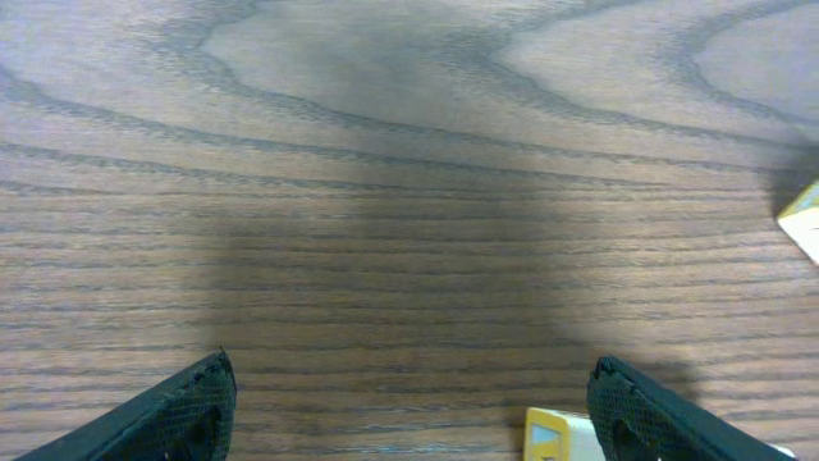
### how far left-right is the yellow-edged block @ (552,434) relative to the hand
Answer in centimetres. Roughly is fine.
right: 4 cm

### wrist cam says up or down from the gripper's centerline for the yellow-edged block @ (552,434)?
down

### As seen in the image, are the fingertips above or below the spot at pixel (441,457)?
above

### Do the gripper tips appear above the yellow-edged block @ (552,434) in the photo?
yes

